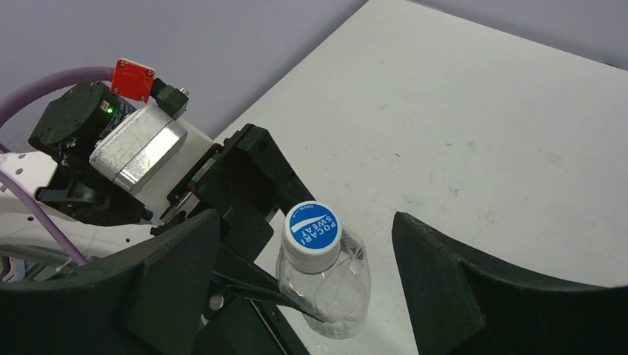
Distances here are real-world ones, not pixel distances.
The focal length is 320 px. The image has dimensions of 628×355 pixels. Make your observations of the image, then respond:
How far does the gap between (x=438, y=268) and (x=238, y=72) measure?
760mm

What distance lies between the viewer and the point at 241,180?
0.226 m

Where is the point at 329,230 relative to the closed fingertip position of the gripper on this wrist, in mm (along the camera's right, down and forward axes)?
(12, 9, 12)

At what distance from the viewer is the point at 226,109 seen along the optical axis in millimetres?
806

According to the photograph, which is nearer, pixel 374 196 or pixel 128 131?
pixel 128 131

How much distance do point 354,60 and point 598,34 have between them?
450 mm

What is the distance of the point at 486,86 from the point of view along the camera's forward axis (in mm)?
613

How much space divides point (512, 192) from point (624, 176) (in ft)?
0.477

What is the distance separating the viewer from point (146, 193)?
18.7 centimetres

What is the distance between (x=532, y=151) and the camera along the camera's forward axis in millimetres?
526

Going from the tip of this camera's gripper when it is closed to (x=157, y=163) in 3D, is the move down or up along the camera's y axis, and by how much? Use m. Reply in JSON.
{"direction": "up", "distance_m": 0.025}

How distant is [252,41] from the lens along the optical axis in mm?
749

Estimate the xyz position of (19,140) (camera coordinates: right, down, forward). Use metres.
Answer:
(-0.527, -0.065, 0.573)

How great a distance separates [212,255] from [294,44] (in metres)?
0.778

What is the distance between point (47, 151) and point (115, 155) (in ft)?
0.362

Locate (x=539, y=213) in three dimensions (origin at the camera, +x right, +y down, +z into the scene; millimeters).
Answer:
(343, 55, 478)

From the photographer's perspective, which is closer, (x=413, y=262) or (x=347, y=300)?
(x=413, y=262)

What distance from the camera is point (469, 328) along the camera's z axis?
0.078m

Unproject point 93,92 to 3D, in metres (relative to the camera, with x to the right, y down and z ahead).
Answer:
(-0.149, -0.058, 0.217)

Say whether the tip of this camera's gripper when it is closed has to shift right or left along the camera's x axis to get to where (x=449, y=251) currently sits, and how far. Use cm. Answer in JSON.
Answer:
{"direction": "right", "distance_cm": 4.4}

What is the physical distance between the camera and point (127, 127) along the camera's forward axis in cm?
15.5

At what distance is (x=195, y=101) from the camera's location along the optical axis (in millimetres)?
744

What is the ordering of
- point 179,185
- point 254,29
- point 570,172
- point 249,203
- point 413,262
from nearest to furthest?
1. point 413,262
2. point 179,185
3. point 249,203
4. point 570,172
5. point 254,29

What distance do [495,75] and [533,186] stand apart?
24.3 centimetres

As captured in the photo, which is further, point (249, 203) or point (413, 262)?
point (249, 203)

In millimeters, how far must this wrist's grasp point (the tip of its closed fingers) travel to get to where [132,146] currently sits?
90

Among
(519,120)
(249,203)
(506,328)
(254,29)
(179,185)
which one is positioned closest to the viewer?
(506,328)
